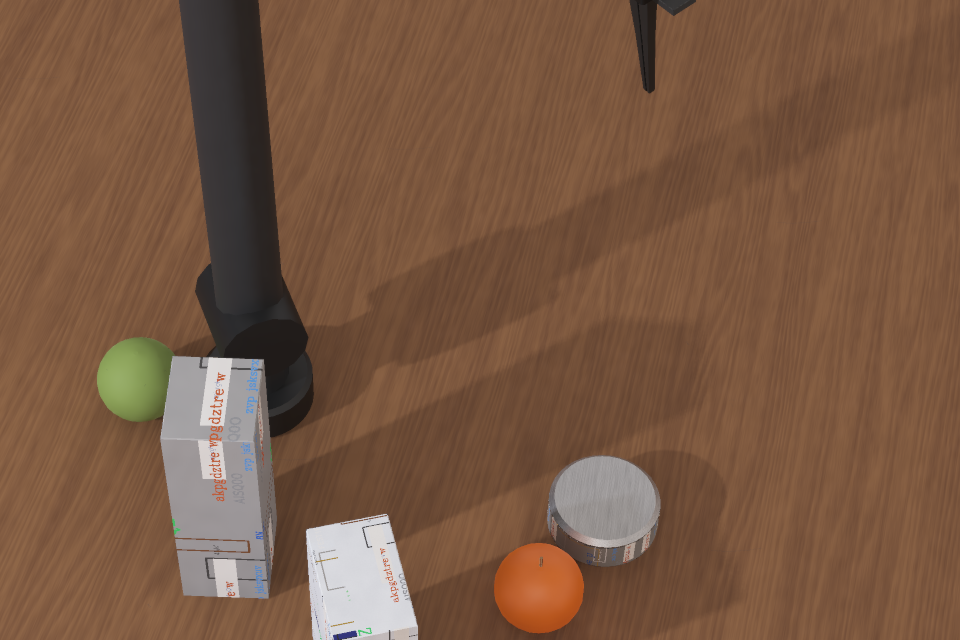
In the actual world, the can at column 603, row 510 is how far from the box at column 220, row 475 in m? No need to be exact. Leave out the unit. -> 0.3
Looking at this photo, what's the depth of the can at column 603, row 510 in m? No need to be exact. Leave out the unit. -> 1.6
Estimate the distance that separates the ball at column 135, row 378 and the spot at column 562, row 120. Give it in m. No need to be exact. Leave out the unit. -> 0.5
